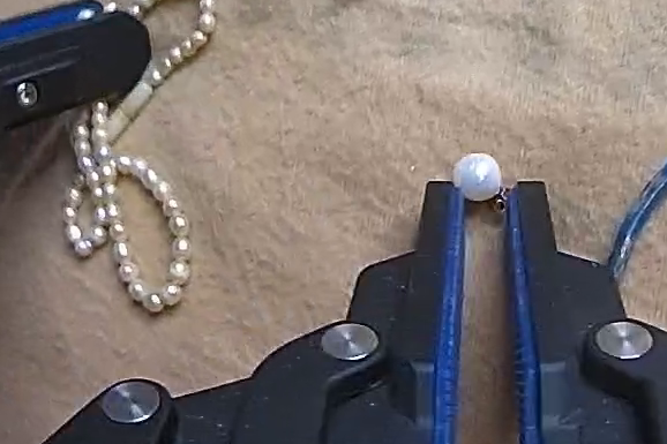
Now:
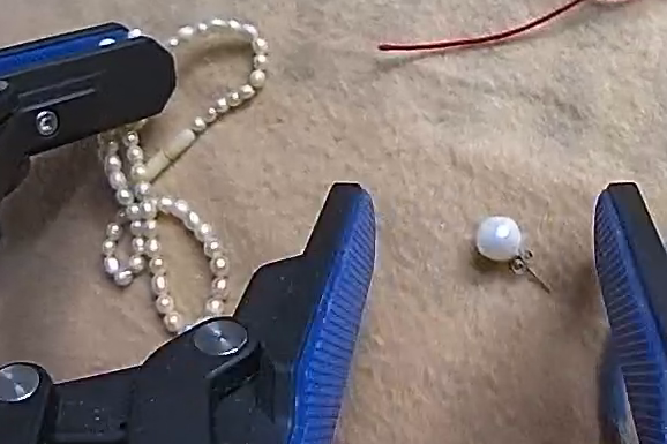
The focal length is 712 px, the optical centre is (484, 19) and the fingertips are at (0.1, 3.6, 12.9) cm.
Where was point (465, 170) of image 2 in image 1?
[433, 106]
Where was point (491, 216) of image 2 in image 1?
[467, 154]
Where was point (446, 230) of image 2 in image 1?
[416, 171]
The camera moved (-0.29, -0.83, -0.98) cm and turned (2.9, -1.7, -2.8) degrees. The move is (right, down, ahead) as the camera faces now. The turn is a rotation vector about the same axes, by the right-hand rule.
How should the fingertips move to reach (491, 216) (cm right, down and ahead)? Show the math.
In image 1: (467, 154)
Lens distortion: too large to triangulate
Depth ≈ 13.8 cm
Right of the camera = (x − centre x) × depth ÷ focal length = (491 − 484) × 13.8 ÷ 712 = 0.1 cm
Down from the camera = (y − centre y) × depth ÷ focal length = (216 − 19) × 13.8 ÷ 712 = 3.8 cm
Offset = (right, down, depth) − fingertips = (0.1, 3.8, 13.8) − (0.1, 3.6, 12.9) = (0.0, 0.2, 0.9) cm
Between the fingers? maybe
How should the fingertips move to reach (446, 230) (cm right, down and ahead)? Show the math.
In image 1: (416, 171)
Lens distortion: too large to triangulate
Depth ≈ 13.9 cm
Right of the camera = (x − centre x) × depth ÷ focal length = (446 − 484) × 13.9 ÷ 712 = -0.7 cm
Down from the camera = (y − centre y) × depth ÷ focal length = (230 − 19) × 13.9 ÷ 712 = 4.1 cm
Offset = (right, down, depth) − fingertips = (-0.7, 4.1, 13.9) − (0.1, 3.6, 12.9) = (-0.8, 0.5, 1.0) cm
Between the fingers? maybe
